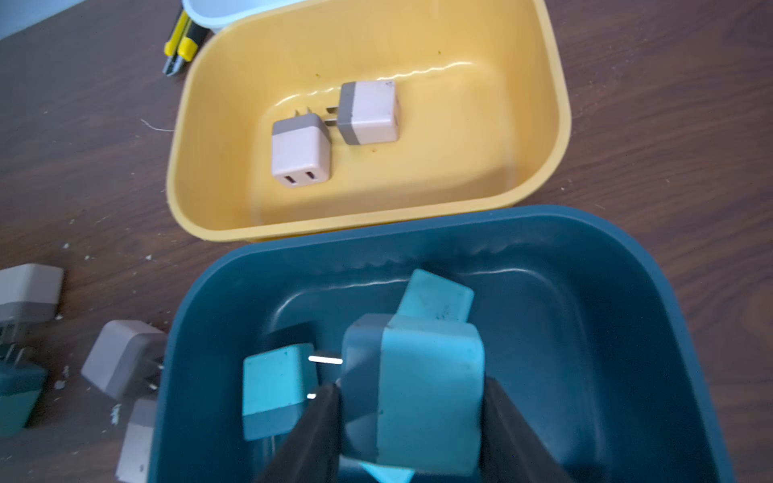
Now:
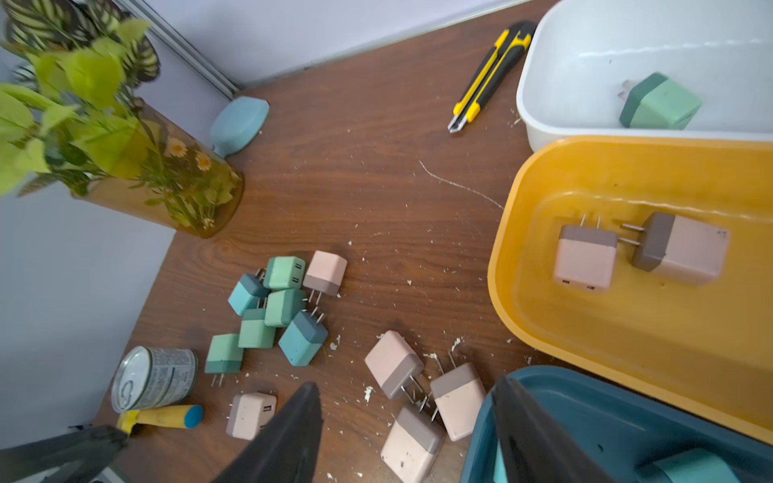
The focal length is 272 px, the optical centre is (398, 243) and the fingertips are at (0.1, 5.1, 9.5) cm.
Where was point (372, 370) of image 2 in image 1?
[92, 379]
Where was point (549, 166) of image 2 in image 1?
[236, 64]
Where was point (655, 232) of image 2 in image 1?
[343, 101]
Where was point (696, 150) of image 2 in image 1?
[335, 6]
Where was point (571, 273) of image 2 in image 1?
[285, 166]
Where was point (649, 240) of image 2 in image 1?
[341, 109]
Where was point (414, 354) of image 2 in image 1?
[155, 333]
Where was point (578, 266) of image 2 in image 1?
[290, 157]
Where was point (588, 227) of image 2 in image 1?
[293, 117]
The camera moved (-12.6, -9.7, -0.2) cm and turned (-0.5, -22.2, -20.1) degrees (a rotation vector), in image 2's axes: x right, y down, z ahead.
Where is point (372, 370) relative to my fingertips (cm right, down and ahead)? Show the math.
Same point in image 1: (92, 379)
Lens distortion: small
With the camera's turn undone = (92, 379) rotated by (0.5, 22.2, 20.1) degrees = (246, 272)
Parallax in x = 246 − 372 = -126 px
Pixels from centre = 246 − 398 = -152 px
Depth = (focal length × move right − pixels from centre × move ahead) / parallax = (272 × (-12.6) − (-152) × (-0.2)) / (-126) = (-3427.2 − 30.4) / (-126) = -3457.6 / (-126) = 27.4 cm
Right of the camera ≈ -2.7 cm
Down from the camera ≈ 12.1 cm
From the fingertips = (right, down, depth) − fingertips = (-2.7, 12.1, 27.4) − (0.1, 5.1, 9.5) = (-2.8, 7.0, 17.9) cm
Is that point where the fingertips would close? no
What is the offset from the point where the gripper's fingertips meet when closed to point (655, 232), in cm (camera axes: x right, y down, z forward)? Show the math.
Same point in image 1: (343, 101)
Lens distortion: small
With the camera's turn undone = (343, 101) rotated by (0.5, 22.2, 20.1) degrees = (503, 101)
Parallax in x = 503 − 655 = -152 px
Pixels from centre = 503 − 398 = 105 px
Depth = (focal length × move right − pixels from centre × move ahead) / parallax = (272 × (-12.6) − 105 × (-0.2)) / (-152) = (-3427.2 − (-21)) / (-152) = -3406.2 / (-152) = 22.4 cm
Right of the camera = (x − centre x) × depth / focal length = (655 − 398) × 22.4 / 272 = 21.2 cm
Down from the camera = (y − centre y) × depth / focal length = (232 − 243) × 22.4 / 272 = -0.9 cm
From the fingertips = (right, down, depth) − fingertips = (21.2, -0.9, 22.4) − (0.1, 5.1, 9.5) = (21.1, -6.0, 12.9) cm
Is that point where the fingertips would close? no
